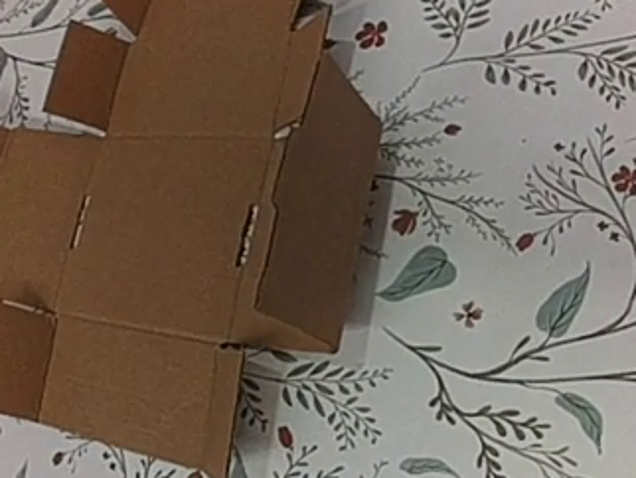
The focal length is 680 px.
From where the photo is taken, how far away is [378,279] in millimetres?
285

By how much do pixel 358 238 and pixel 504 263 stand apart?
0.061 meters

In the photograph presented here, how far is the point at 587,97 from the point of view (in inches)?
10.83

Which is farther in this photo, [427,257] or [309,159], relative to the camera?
[427,257]

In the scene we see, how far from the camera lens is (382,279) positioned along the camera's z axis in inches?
11.18

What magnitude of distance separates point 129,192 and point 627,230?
24.2cm

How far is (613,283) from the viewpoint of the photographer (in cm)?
24.9

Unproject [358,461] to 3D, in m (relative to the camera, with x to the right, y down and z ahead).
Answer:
(0.015, 0.091, 0.265)

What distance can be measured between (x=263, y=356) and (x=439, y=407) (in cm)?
8.1

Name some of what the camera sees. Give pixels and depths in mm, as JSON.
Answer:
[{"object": "paper box", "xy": [155, 159], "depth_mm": 344}]

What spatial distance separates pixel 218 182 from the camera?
325mm

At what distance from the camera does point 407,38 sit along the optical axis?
12.42 inches

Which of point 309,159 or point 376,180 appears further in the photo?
point 376,180

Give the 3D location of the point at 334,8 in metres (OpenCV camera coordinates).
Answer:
(0.007, -0.119, 0.336)

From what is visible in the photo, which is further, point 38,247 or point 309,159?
point 38,247

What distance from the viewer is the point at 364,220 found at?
0.880 feet

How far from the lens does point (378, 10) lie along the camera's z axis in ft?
1.070

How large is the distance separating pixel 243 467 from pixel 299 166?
5.33 inches
